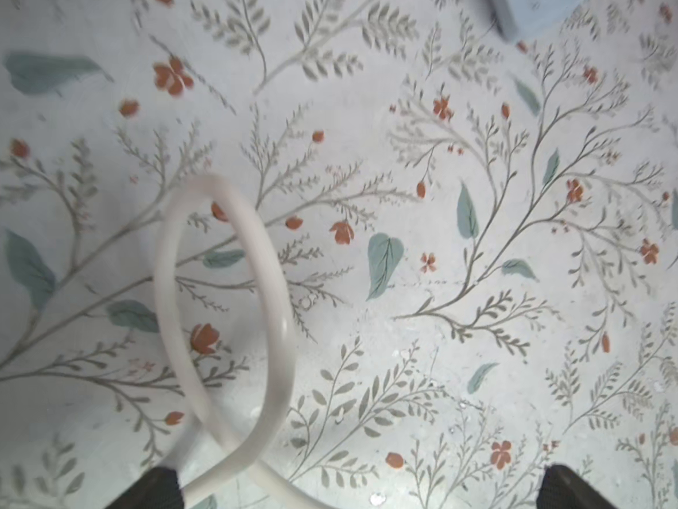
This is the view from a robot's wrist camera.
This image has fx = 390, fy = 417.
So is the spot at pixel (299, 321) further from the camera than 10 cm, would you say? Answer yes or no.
yes
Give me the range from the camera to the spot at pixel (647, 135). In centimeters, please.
roughly 26.3 cm
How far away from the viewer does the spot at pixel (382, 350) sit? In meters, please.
roughly 0.179 m
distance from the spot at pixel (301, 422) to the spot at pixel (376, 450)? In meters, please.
roughly 0.037 m
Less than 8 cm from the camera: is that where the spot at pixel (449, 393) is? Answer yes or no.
no
